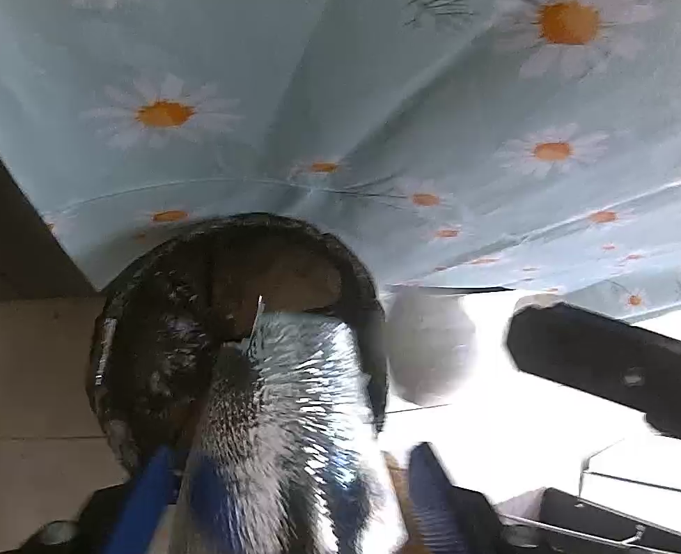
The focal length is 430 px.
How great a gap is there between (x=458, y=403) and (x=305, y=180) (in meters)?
0.953

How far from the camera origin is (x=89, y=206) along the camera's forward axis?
0.227 meters

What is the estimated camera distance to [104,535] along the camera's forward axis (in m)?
0.064

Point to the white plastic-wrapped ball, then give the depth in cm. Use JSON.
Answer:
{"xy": [423, 349], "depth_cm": 103.8}

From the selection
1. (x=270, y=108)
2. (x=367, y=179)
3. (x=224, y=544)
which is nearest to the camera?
(x=224, y=544)

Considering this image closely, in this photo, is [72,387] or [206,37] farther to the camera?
[72,387]

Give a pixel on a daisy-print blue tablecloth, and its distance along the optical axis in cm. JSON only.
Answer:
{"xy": [326, 49], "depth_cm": 13.3}

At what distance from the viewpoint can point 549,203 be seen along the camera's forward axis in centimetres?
27.0

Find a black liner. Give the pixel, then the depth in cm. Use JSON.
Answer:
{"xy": [166, 349], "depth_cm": 38.4}

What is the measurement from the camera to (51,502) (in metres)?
0.617

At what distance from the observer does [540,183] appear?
24.0 cm

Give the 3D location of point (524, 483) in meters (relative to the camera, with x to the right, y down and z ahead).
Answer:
(0.597, 0.616, 1.147)

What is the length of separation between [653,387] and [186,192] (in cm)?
26.0

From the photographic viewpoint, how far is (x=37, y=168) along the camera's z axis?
163mm

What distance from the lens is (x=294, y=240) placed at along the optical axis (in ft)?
1.198

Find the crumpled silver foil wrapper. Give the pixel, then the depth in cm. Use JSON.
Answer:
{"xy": [284, 469], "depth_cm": 9.3}

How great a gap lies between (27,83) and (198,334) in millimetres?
350

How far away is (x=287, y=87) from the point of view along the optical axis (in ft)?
0.513

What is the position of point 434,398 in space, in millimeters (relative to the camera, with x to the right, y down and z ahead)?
(243, 298, 1038)

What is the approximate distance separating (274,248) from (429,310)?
74.2 centimetres

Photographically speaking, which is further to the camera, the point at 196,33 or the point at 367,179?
the point at 367,179
